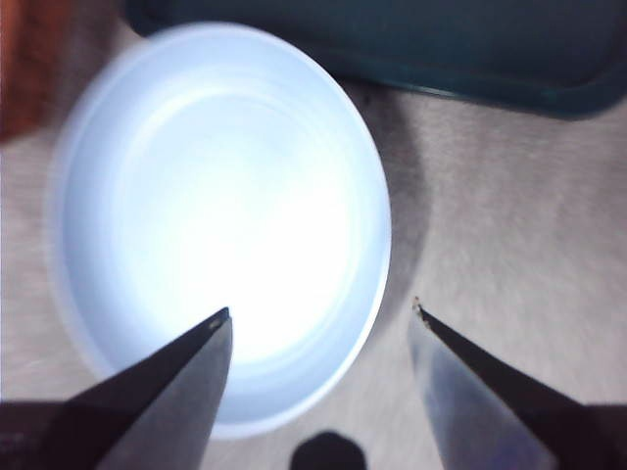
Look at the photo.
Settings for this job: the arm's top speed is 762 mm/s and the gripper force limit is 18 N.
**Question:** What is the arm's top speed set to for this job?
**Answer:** The arm's top speed is set to 762 mm/s.

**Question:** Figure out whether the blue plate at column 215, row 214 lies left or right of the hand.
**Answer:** left

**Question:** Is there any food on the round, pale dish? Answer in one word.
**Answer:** No

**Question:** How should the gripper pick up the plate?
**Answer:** Gently pinch it by the rim

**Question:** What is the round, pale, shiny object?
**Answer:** A plate

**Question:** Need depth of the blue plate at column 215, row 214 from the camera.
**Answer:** 24.6 centimetres

